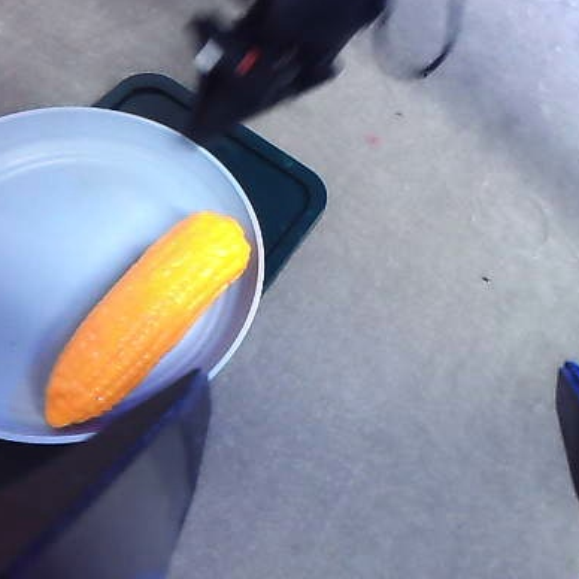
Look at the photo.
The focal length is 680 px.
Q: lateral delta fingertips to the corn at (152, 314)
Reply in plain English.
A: Lining my fingers up with the corn at (152, 314) takes a sideways move of 12.5 cm to the left.
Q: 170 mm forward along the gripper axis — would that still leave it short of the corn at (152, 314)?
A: Yep
